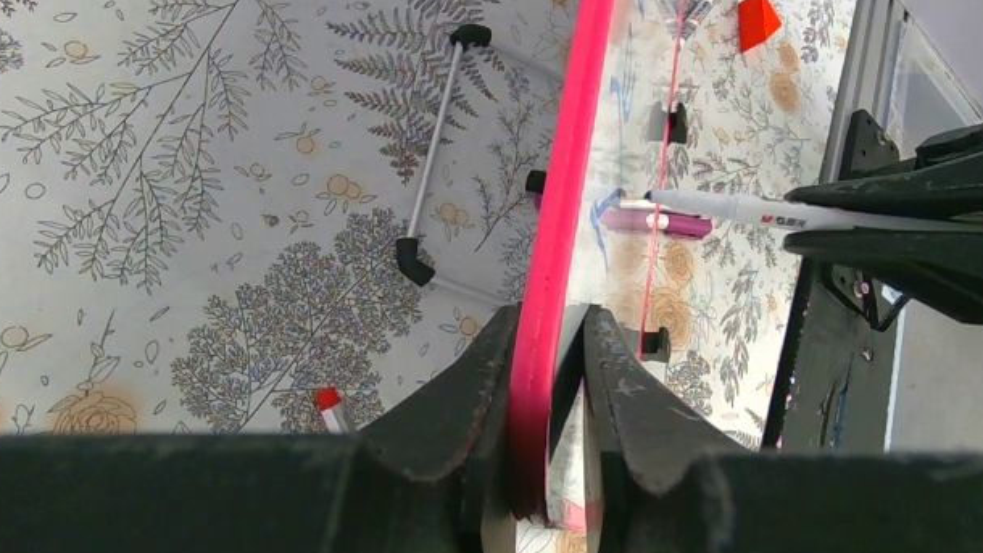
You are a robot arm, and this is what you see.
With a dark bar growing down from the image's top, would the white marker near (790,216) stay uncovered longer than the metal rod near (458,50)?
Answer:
yes
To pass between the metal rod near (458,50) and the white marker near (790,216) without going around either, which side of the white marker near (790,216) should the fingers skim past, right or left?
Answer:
left
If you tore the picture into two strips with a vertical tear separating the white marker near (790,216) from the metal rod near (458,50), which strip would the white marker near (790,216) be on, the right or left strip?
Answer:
right
